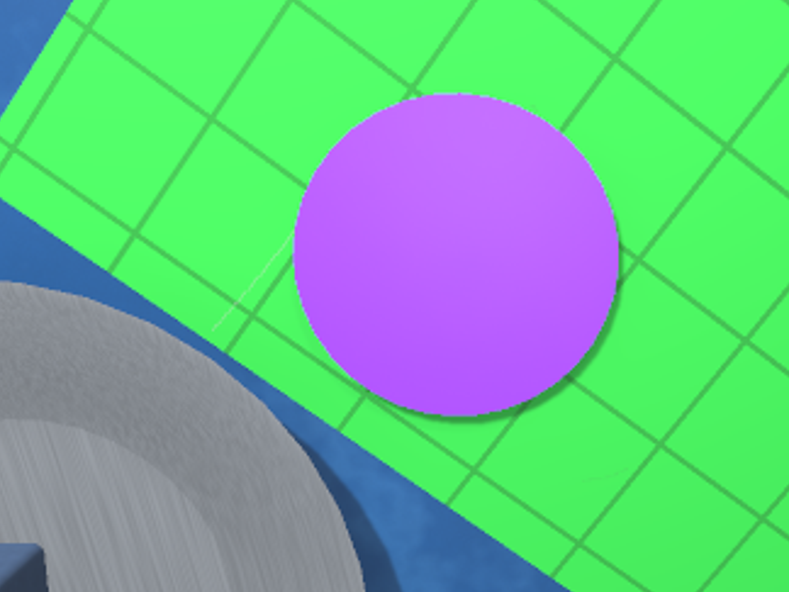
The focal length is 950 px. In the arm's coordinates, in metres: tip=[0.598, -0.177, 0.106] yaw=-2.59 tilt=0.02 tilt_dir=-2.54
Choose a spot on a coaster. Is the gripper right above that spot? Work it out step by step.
Coaster: pixel (456, 254)
Going straight down, the gripper lands at: (478, 301)
Error right in the image ≈ -0.006 m
Error up in the image ≈ 0.013 m
Image right, in the arm's axes = (cos(yaw), sin(yaw)) = (cos(-2.59), sin(-2.59)) = (-0.852, -0.524)
Image up, in the arm's axes = (-sin(yaw), cos(yaw)) = (0.524, -0.852)
Move = error right × image right + error up × image up = -0.006 × (-0.852, -0.524) + 0.013 × (0.524, -0.852) = (0.012, -0.008) m
New position = tip + move = (0.598, -0.177) + (0.012, -0.008) = (0.610, -0.185) m
Distance to move = √(0.012² + (-0.008)²) = 0.014 m
Lined up (within 0.02 m)? 0.014 < 0.02, so yes
